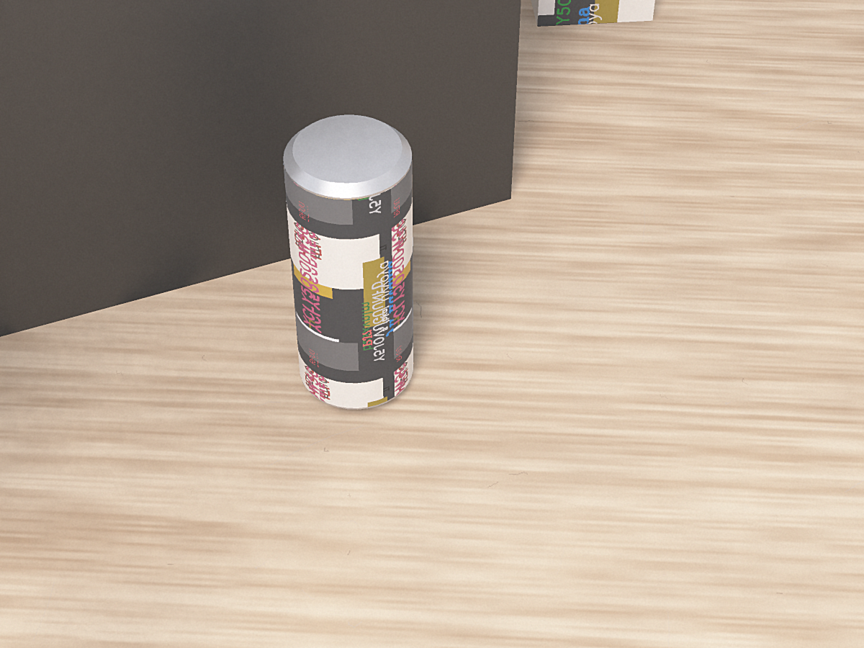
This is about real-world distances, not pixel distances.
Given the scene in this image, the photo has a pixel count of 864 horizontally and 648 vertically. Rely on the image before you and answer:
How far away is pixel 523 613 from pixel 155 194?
0.26 meters

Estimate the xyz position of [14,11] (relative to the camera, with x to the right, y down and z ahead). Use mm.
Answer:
(-171, -128, 658)

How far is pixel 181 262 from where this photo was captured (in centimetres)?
78.3

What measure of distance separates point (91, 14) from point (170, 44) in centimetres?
3.9

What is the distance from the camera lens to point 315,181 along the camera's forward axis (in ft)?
2.12

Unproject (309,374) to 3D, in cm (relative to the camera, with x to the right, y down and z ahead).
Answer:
(-5.5, 2.3, 72.9)

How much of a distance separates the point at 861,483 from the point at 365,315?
230 mm

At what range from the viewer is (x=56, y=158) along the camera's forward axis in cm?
71.4

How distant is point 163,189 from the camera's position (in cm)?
74.9

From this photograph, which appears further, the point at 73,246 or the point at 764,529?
the point at 73,246

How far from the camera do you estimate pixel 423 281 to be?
0.80m

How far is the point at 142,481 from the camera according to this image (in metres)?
0.71

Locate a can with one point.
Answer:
(351, 258)

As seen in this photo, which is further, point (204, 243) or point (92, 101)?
point (204, 243)

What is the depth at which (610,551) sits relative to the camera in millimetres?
681

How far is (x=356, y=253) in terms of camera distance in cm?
66.5

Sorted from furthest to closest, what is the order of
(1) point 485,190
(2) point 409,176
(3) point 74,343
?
(1) point 485,190
(3) point 74,343
(2) point 409,176

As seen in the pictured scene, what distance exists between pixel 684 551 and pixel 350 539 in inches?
5.58
